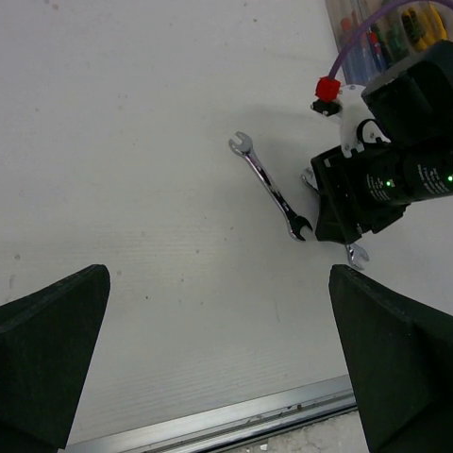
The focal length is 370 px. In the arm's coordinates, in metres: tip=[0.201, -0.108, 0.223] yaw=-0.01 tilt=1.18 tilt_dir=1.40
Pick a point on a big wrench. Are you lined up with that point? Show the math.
Big wrench: pixel (296, 222)
Where the gripper would land if lowered straight down: (141, 306)
Error right in the picture ≈ 0.177 m
Error up in the picture ≈ 0.103 m
Picture right, in the arm's axes = (cos(yaw), sin(yaw)) = (cos(-0.01), sin(-0.01)) = (1.000, -0.010)
Picture up, in the arm's axes = (-sin(yaw), cos(yaw)) = (0.010, 1.000)
Move = error right * picture right + error up * picture up = 0.177 * (1.000, -0.010) + 0.103 * (0.010, 1.000) = (0.178, 0.101) m
Target = tip + move = (0.201, -0.108) + (0.178, 0.101) = (0.379, -0.007) m
Length of the move = sqrt(0.178^2 + 0.101^2) = 0.205 m
Lined up (within 0.02 m)? 0.205 >= 0.02, so no
